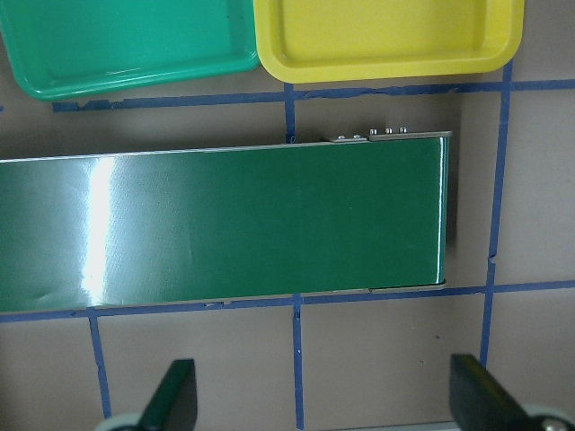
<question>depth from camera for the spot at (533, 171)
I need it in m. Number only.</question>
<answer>0.479</answer>
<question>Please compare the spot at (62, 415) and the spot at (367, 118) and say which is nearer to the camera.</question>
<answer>spot at (367, 118)</answer>
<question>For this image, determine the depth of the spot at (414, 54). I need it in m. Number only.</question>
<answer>0.439</answer>
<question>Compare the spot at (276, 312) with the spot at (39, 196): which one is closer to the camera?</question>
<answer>spot at (39, 196)</answer>
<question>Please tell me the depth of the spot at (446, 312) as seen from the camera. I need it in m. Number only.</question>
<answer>0.523</answer>
